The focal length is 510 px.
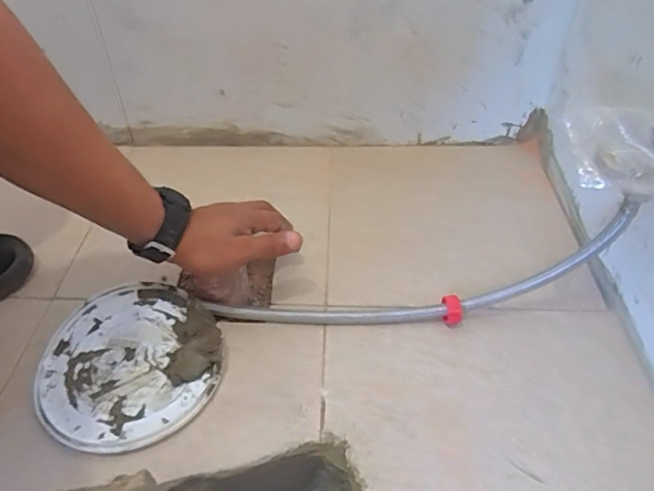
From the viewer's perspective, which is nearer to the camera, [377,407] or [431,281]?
[377,407]

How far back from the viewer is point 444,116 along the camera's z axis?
0.726 meters

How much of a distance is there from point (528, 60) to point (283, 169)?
348 mm

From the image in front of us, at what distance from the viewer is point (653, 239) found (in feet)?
1.544

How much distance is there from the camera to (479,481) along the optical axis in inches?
15.80

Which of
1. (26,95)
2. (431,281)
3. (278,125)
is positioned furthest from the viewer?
(278,125)

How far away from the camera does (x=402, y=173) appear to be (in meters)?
0.720

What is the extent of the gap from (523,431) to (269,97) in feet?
1.723

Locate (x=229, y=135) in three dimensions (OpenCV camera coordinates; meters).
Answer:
(-0.146, -0.164, 0.757)

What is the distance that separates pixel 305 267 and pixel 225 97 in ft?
0.990

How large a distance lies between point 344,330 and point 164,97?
0.443 m

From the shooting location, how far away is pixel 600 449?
419mm

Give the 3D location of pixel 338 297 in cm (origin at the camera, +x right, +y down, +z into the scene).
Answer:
(1.2, 5.5, 54.7)

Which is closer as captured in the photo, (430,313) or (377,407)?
(377,407)

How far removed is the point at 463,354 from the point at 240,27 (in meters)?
0.487

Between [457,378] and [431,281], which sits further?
[431,281]

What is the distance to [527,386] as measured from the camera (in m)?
0.463

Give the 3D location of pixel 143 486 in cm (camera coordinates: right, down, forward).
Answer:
(-14.6, 19.2, 40.0)

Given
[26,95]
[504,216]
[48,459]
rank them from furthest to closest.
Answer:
[504,216]
[48,459]
[26,95]

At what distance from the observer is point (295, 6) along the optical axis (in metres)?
0.650

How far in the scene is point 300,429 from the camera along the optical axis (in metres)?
0.438

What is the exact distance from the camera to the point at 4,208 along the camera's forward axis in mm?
749

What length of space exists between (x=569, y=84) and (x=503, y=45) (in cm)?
9.8
